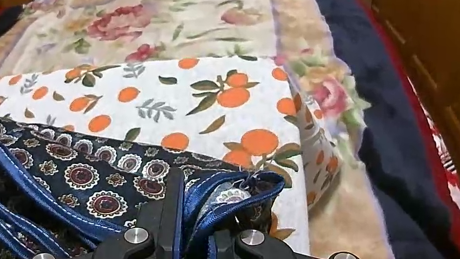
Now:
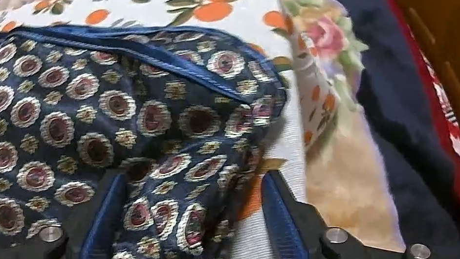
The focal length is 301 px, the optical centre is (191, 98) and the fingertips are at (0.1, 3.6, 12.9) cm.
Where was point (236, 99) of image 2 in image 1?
[251, 200]
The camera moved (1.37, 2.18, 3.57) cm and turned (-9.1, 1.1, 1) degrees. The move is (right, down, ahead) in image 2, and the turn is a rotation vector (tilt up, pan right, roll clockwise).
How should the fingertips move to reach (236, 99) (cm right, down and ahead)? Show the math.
Match in image 1: (251, 200)
Lens distortion: too large to triangulate
Estimated depth ~ 12.9 cm
Right of the camera = (x - centre x) * depth / focal length = (236 - 191) * 12.9 / 301 = 1.9 cm
Down from the camera = (y - centre y) * depth / focal length = (99 - 98) * 12.9 / 301 = 0.0 cm
Offset = (right, down, depth) - fingertips = (1.9, 0.0, 12.9) - (0.1, 3.6, 12.9) = (1.8, -3.6, 0.0) cm
Would closing now pinch that exact spot? no
